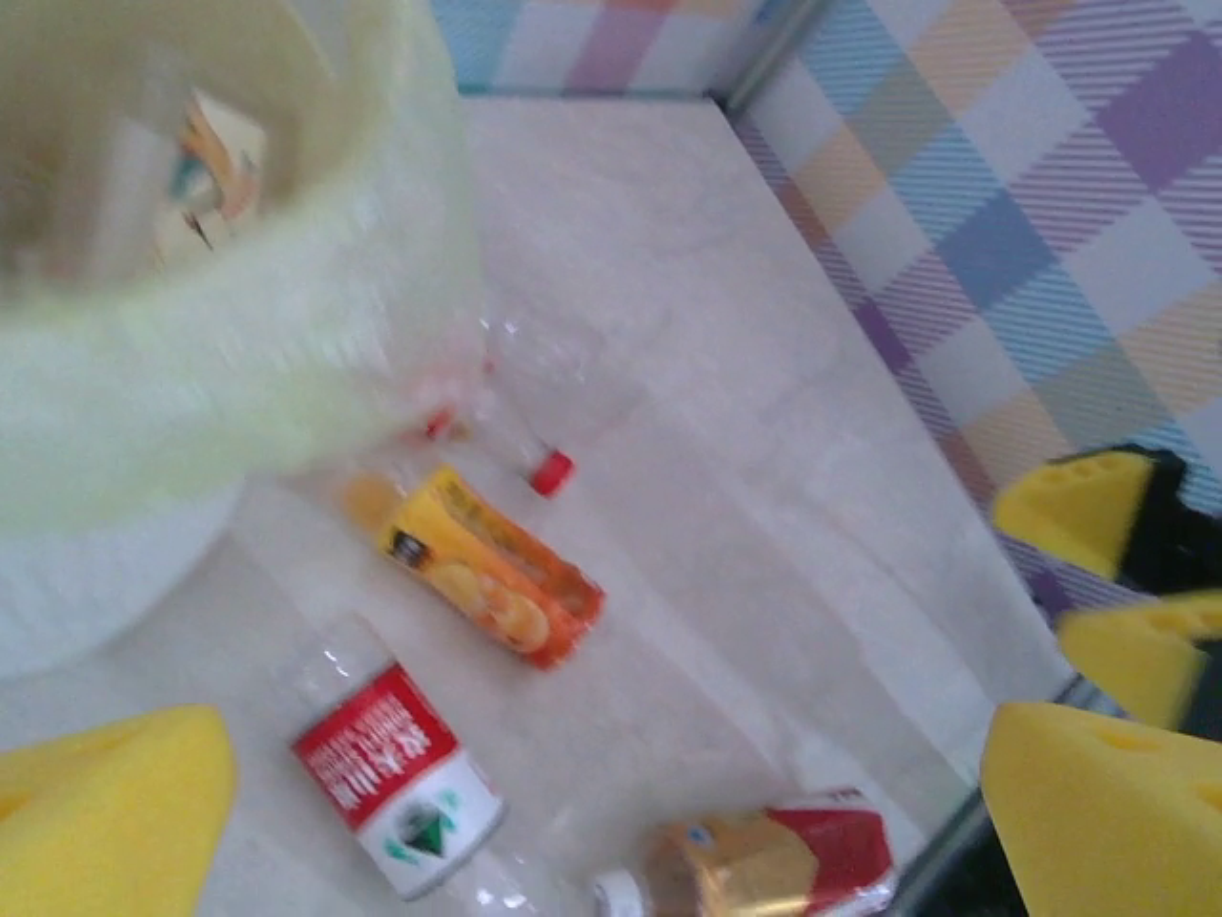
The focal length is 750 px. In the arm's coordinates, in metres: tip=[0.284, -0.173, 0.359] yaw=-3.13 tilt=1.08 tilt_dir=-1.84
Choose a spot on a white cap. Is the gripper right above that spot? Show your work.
White cap: at (613, 887)
Going straight down, the gripper lands at: (269, 876)
Offset right in the picture ≈ 0.161 m
Offset up in the picture ≈ -0.004 m
Picture right, in the arm's axes = (cos(yaw), sin(yaw)) = (cos(-3.13), sin(-3.13)) = (-1.000, -0.012)
Picture up, in the arm's axes = (-sin(yaw), cos(yaw)) = (0.012, -1.000)
Move = offset right × picture right + offset up × picture up = 0.161 × (-1.000, -0.012) + (-0.004) × (0.012, -1.000) = (-0.161, 0.002) m
Goal = tip + move = (0.284, -0.173) + (-0.161, 0.002) = (0.123, -0.171) m
Distance to move = √((-0.161)² + 0.002²) = 0.161 m
Lined up (within 0.02 m)? 0.161 ≥ 0.02, so no
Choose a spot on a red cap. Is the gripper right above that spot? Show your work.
Red cap: at (554, 469)
Going straight down, the gripper lands at: (269, 876)
Offset right in the picture ≈ 0.116 m
Offset up in the picture ≈ 0.227 m
Picture right, in the arm's axes = (cos(yaw), sin(yaw)) = (cos(-3.13), sin(-3.13)) = (-1.000, -0.012)
Picture up, in the arm's axes = (-sin(yaw), cos(yaw)) = (0.012, -1.000)
Move = offset right × picture right + offset up × picture up = 0.116 × (-1.000, -0.012) + 0.227 × (0.012, -1.000) = (-0.113, -0.228) m
Goal = tip + move = (0.284, -0.173) + (-0.113, -0.228) = (0.171, -0.401) m
Distance to move = √((-0.113)² + (-0.228)²) = 0.254 m
Lined up (within 0.02 m)? 0.254 ≥ 0.02, so no
